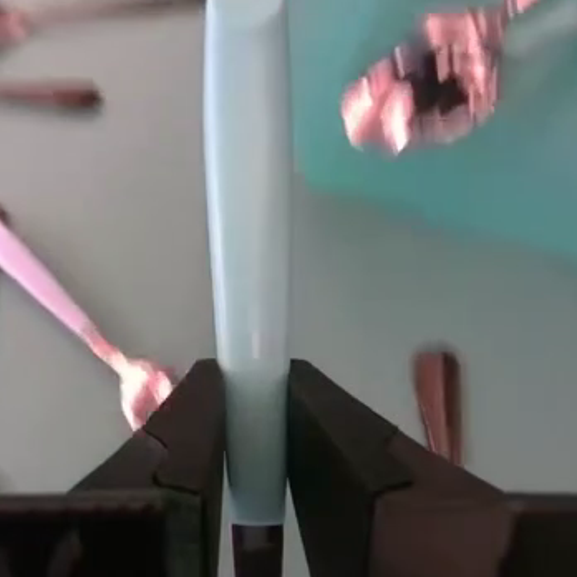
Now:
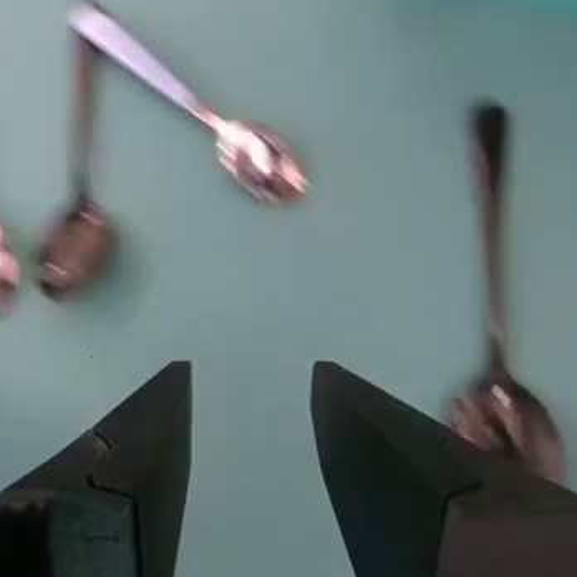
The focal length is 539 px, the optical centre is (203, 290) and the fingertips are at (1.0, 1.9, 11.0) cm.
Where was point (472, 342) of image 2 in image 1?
out of view
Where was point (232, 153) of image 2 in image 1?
[137, 399]
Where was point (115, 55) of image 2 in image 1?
[9, 274]
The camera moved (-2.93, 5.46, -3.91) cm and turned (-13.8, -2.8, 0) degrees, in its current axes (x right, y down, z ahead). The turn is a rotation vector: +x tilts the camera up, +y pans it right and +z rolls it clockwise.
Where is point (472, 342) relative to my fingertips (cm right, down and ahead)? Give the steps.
Match in image 1: out of view, so can't triangulate
Depth ≈ 21.3 cm
Right of the camera = (x - centre x) * depth / focal length = (472 - 203) * 21.3 / 539 = 10.6 cm
Down from the camera = (y - centre y) * depth / focal length = (342 - 290) * 21.3 / 539 = 2.1 cm
From the fingertips = (right, down, depth) - fingertips = (10.6, 2.1, 21.3) - (1.0, 1.9, 11.0) = (9.6, 0.2, 10.3) cm
Is that point where the fingertips would close? no
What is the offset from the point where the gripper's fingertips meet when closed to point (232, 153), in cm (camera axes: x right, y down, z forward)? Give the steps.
Match in image 1: (137, 399)
Lens distortion: small
Corrected for the turn = (137, 399) rotated by (13.8, 2.8, 0) degrees = (165, 267)
Parallax in y = 267 - 153 = 114 px
Pixels from centre = 267 - 290 = -23 px
Depth = (focal length * move down - pixels from centre * move ahead) / parallax = (539 * 5.46 - (-23) * (-3.91)) / 114 = (2942.94 - 89.93) / 114 = 2853.01 / 114 = 25.0 cm
Right of the camera = (x - centre x) * depth / focal length = (232 - 203) * 25.0 / 539 = 1.3 cm
Down from the camera = (y - centre y) * depth / focal length = (153 - 290) * 25.0 / 539 = -6.4 cm
From the fingertips = (right, down, depth) - fingertips = (1.3, -6.4, 25.0) - (1.0, 1.9, 11.0) = (0.3, -8.3, 14.0) cm
Is that point where the fingertips would close? no
